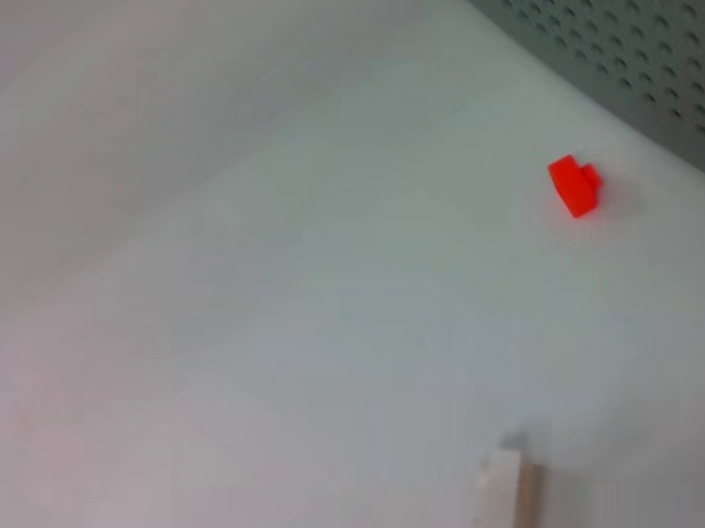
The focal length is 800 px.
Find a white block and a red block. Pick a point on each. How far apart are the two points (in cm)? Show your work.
White block: at (508, 487), depth ≈ 24.0 cm
Red block: at (576, 186), depth ≈ 28.0 cm
Difference in the image plane ≈ 9.4 cm
Depth difference = 28.0 − 24.0 = 4.0 cm
Distance = √(difference in the image plane² + depth difference²) = √(9.4² + 4.0²) = 10.2 cm
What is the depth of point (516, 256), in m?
0.290
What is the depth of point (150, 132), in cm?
39.2
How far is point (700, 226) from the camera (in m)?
0.271
